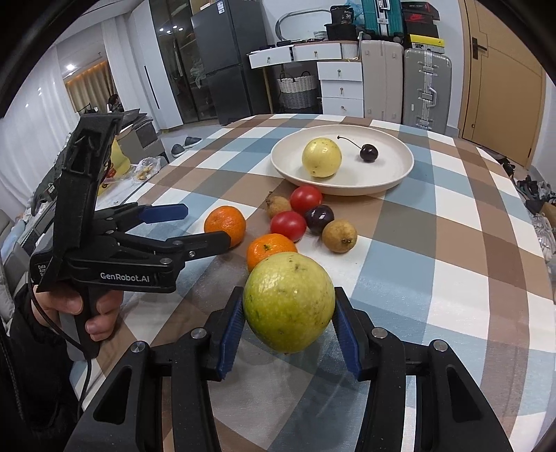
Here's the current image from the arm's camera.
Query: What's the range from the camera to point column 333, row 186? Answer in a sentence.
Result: Relative to the camera, point column 333, row 186 sits at a depth of 0.21 m.
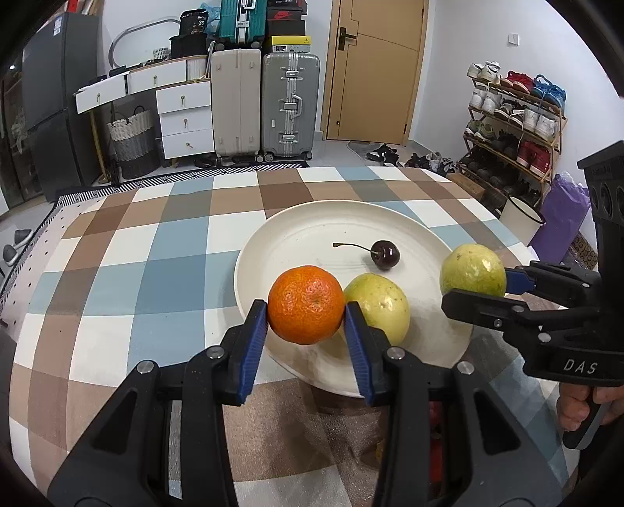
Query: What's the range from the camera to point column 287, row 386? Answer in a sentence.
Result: Relative to the camera, point column 287, row 386 sits at a depth of 0.13 m.
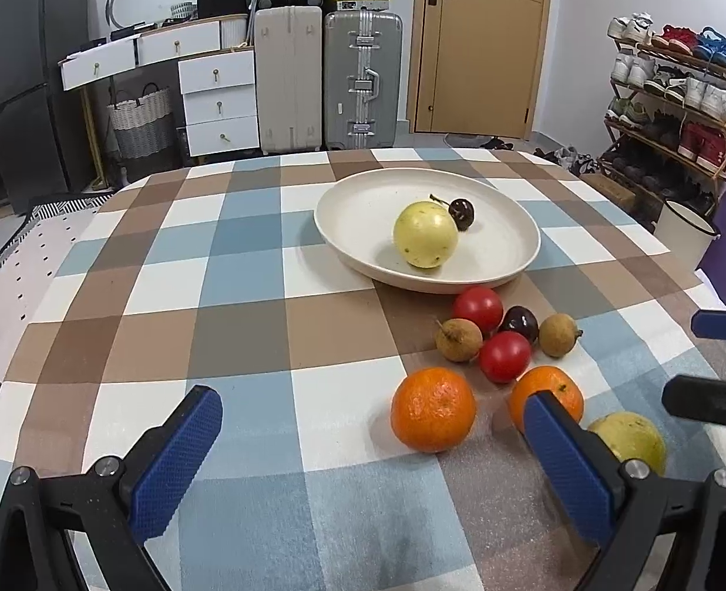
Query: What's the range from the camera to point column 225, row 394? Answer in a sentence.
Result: Relative to the camera, point column 225, row 394 sits at a depth of 0.19 m.
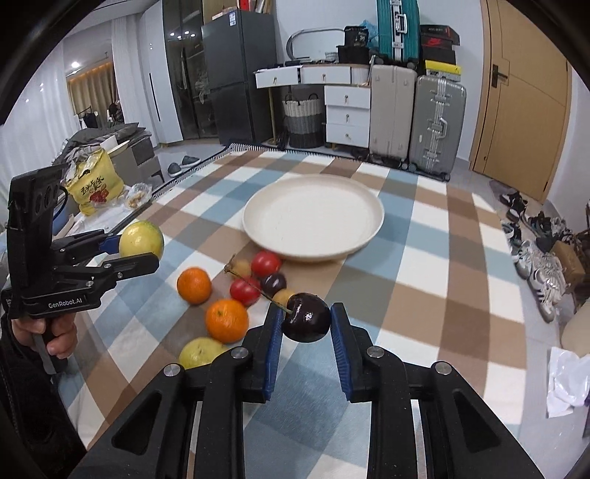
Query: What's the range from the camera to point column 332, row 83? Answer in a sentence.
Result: Relative to the camera, point column 332, row 83 sits at a depth of 1.29 m.
